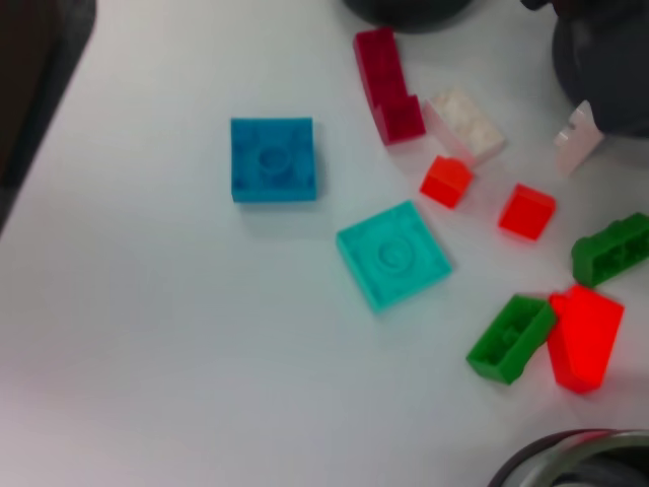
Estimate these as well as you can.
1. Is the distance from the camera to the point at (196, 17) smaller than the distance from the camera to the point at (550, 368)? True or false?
False.
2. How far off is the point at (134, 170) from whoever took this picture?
About 0.238 m.
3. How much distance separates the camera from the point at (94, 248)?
About 0.226 m.
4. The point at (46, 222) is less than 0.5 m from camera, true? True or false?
True.
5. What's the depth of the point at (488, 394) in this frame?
About 0.217 m.
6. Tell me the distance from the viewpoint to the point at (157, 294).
About 0.222 m.
